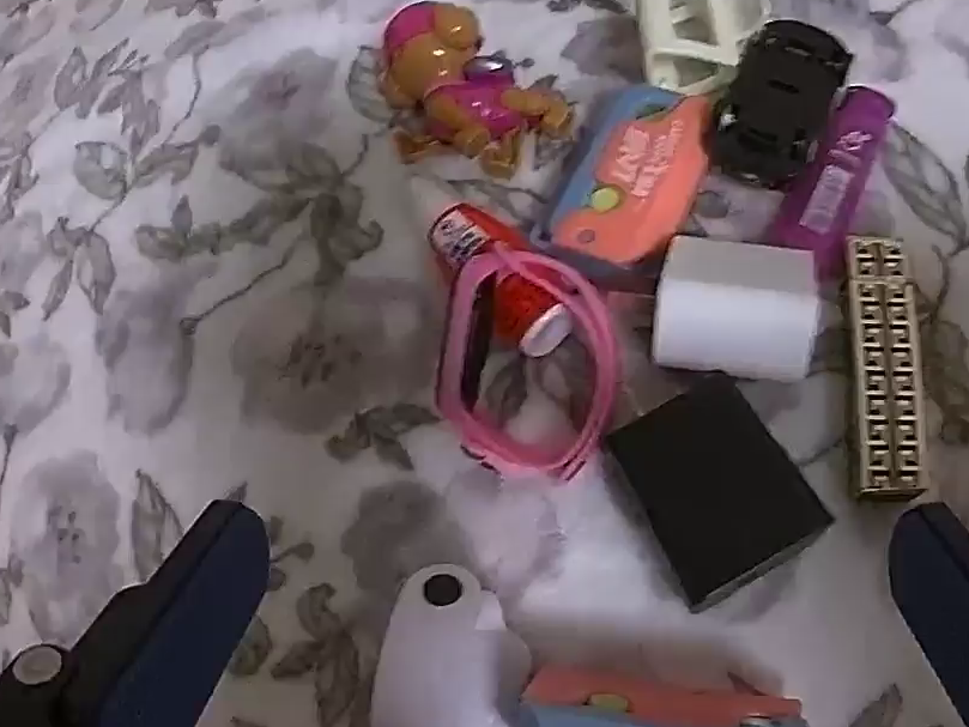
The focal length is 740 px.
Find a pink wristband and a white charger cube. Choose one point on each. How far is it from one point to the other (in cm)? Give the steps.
Pink wristband: at (488, 438), depth ≈ 20.5 cm
White charger cube: at (740, 309), depth ≈ 18.8 cm
Offset across the image ≈ 7.7 cm
Depth offset = 20.5 - 18.8 = 1.7 cm
Distance = sqrt(offset across the image^2 + depth offset^2) = sqrt(7.7^2 + 1.7^2) = 7.9 cm
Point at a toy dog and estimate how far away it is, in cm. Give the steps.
Location: (473, 109)
Opposite edges: (401, 157), (493, 59)
Span in the image = sqrt((493 - 401)^2 + (157 - 59)^2) = 134 px
Actual span ≈ 4.9 cm
Depth = focal length * actual span / span in the image = 740 * 4.9 / 134 = 27.1 cm
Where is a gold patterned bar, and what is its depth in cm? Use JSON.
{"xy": [879, 303], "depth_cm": 20.6}
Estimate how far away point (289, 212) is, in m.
0.264
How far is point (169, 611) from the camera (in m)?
0.076
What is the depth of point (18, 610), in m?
0.204
